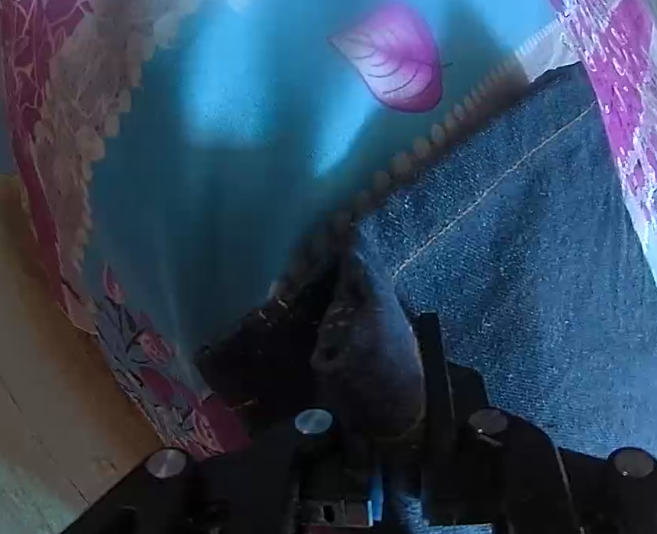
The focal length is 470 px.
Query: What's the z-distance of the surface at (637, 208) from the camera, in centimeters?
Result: 28.5 centimeters
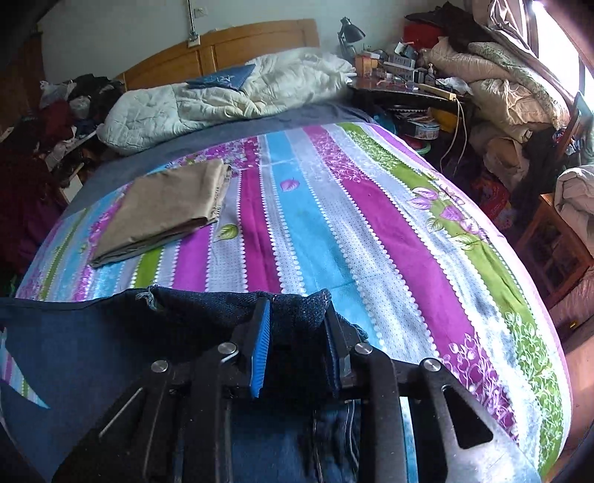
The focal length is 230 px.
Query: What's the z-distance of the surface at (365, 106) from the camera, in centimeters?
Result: 82.4 centimeters
